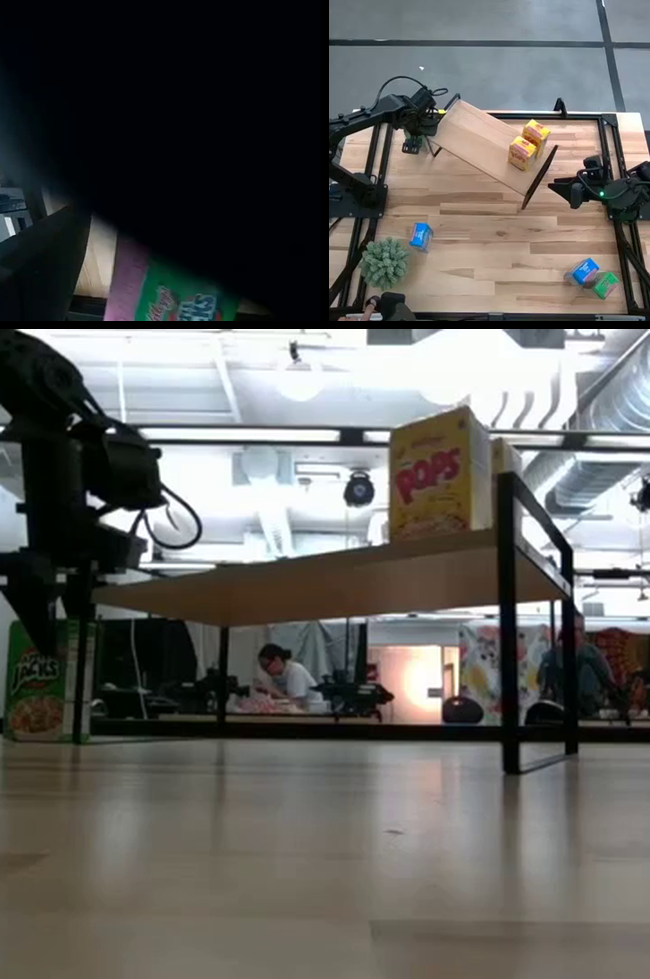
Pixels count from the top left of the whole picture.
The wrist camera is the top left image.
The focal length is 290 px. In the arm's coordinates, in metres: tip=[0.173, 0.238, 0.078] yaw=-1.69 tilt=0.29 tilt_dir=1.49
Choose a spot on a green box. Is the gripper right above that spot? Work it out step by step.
Green box: pixel (169, 299)
Going straight down, the gripper lands at: (175, 213)
Error right in the picture ~ 0.005 m (as if seen from straight overhead; perspective puts the point's pixel left of the landing spot)
Error up in the picture ~ -0.009 m
Picture right, in the arm's axes = (cos(yaw), sin(yaw)) = (cos(-1.69), sin(-1.69)) = (-0.119, -0.993)
Picture up, in the arm's axes = (-sin(yaw), cos(yaw)) = (0.993, -0.119)
Move = error right * picture right + error up * picture up = 0.005 * (-0.119, -0.993) + (-0.009) * (0.993, -0.119) = (-0.010, -0.004) m
Target = tip + move = (0.173, 0.238) + (-0.010, -0.004) = (0.163, 0.234) m
Distance to move = sqrt((-0.010)**2 + (-0.004)**2) = 0.011 m
Lined up (within 0.02 m)? 0.011 < 0.02, so yes
